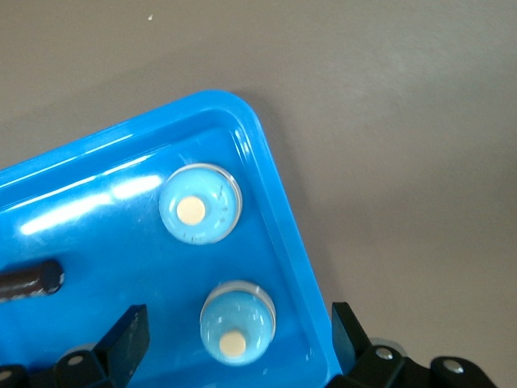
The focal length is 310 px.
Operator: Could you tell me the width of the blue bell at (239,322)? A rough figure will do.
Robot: approx. 0.06 meters
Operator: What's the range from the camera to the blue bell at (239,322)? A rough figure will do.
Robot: approx. 0.24 meters
